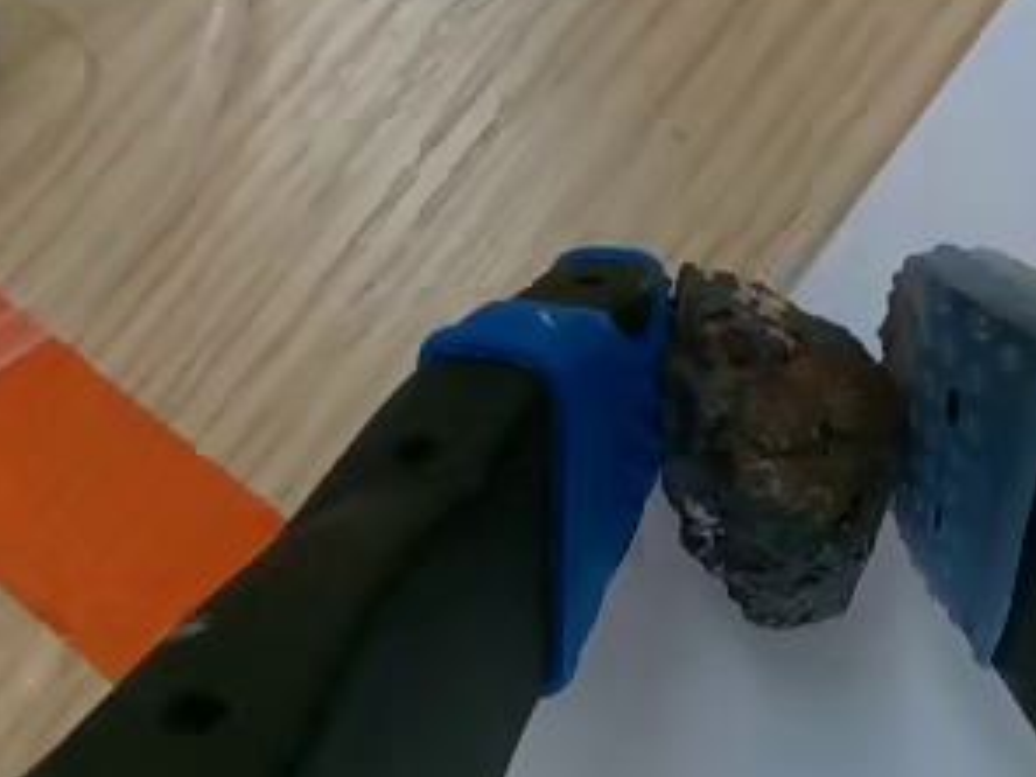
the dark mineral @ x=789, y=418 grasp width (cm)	2.1
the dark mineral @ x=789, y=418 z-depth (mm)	119
